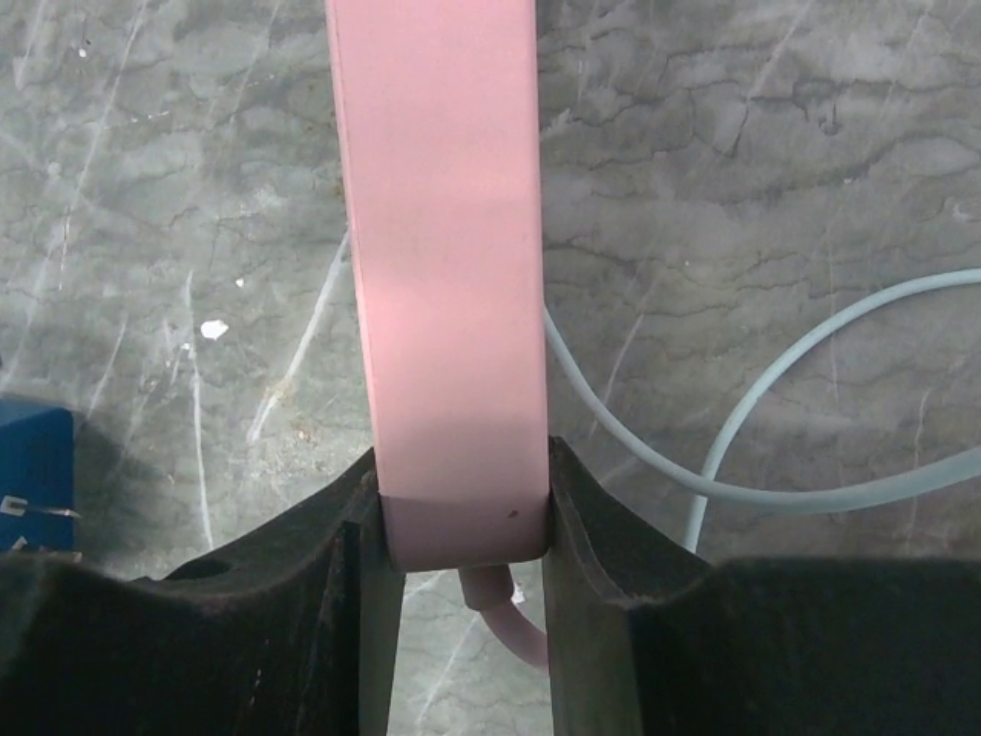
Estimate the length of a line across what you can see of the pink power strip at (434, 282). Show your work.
Real size ≈ 2.6 cm
Edges: (355, 285), (540, 279)
Size in the image = √((540 − 355)² + (285 − 279)²) = 185 px
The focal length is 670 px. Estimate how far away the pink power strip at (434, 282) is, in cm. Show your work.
Distance = focal length × real size ÷ size in the image = 670 × 2.6 ÷ 185 = 9.4 cm
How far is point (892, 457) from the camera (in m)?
0.15
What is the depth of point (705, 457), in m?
0.16
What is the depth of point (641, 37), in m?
0.15
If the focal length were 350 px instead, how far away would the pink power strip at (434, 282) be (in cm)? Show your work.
Distance = focal length × real size ÷ size in the image = 350 × 2.6 ÷ 185 = 4.9 cm
